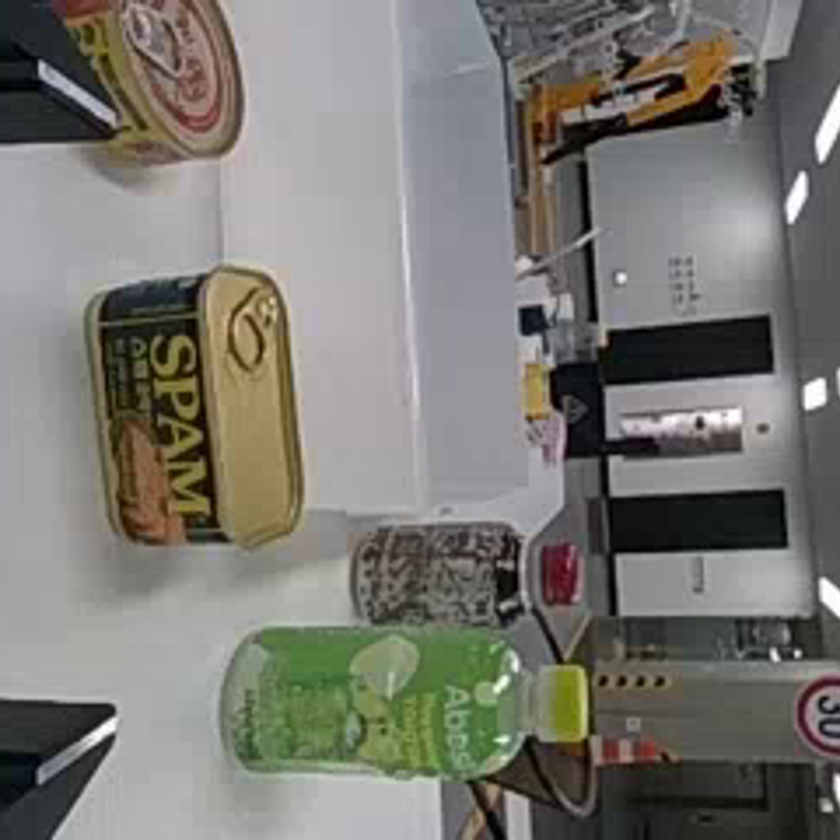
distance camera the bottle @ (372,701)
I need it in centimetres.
Depth: 31.6 centimetres.
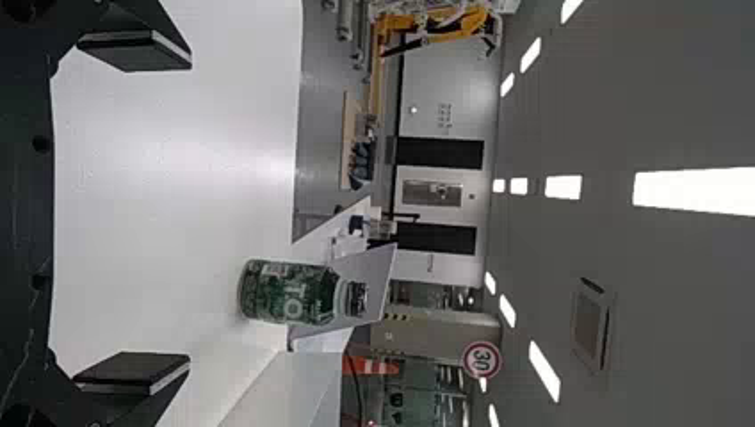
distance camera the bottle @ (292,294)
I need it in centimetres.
Depth: 38.8 centimetres.
